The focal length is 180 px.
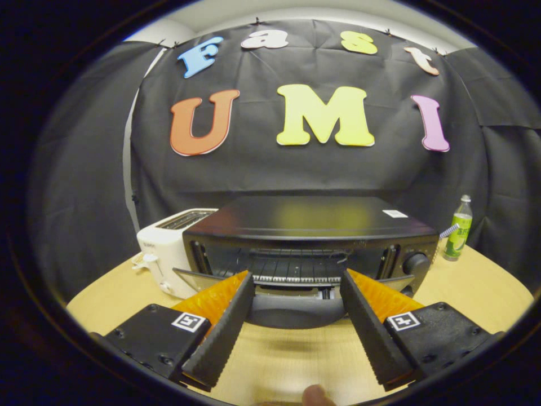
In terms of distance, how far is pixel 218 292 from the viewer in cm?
11.2

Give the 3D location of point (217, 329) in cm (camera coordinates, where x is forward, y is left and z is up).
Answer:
(6.9, 3.0, -7.1)

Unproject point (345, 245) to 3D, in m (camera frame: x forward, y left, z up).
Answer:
(0.168, -0.073, -0.048)

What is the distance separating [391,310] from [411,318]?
0.018 meters

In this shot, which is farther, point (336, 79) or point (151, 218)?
point (151, 218)

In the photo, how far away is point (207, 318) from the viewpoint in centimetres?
7.8

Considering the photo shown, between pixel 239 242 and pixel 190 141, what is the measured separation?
613 millimetres

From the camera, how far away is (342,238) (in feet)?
0.546

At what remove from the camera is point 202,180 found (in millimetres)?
636

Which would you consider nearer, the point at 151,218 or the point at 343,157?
the point at 343,157

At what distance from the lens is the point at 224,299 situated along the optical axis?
102 millimetres

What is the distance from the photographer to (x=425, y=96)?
1.457 feet

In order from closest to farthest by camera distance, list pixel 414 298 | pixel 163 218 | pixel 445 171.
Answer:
pixel 414 298, pixel 445 171, pixel 163 218

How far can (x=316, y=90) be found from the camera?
0.561 m

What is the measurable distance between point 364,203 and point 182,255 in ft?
1.077

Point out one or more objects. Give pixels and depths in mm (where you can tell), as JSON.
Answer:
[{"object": "table", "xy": [474, 287]}, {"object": "toaster oven", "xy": [308, 217], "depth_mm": 237}]

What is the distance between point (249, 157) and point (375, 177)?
1.402 feet

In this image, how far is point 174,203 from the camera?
2.200 feet
